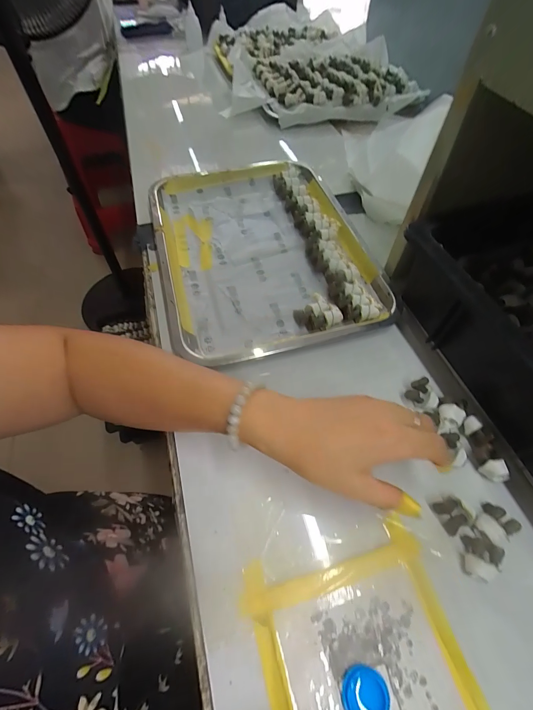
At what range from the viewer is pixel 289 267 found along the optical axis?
1.402ft

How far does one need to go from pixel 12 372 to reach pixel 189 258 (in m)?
0.26

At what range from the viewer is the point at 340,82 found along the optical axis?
678mm

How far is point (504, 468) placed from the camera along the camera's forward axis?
275mm

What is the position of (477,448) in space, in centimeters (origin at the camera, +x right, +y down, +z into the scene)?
(18.5, 8.3, 28.8)

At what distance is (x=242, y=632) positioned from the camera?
22.9cm

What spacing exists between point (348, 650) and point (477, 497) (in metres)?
0.16

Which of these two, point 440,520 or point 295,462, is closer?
point 295,462

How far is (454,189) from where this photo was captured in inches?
12.43

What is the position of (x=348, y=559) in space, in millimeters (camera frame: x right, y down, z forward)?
(64, 161, 257)

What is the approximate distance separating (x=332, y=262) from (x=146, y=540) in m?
0.39

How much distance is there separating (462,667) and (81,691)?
0.25 meters

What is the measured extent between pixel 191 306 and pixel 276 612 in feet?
0.99

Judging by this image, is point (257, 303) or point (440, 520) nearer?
point (440, 520)

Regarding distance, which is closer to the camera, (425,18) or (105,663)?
(105,663)

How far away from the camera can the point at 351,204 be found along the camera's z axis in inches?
20.32

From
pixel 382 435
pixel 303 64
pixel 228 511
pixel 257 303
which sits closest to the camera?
pixel 382 435

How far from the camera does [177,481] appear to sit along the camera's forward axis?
0.29 metres

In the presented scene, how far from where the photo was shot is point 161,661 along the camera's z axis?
0.30 metres

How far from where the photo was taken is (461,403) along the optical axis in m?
0.32

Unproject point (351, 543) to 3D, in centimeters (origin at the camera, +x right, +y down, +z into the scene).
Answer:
(6.8, 15.2, 26.4)

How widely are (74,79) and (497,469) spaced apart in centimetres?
158.8

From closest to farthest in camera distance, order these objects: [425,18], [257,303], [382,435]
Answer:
[382,435]
[257,303]
[425,18]
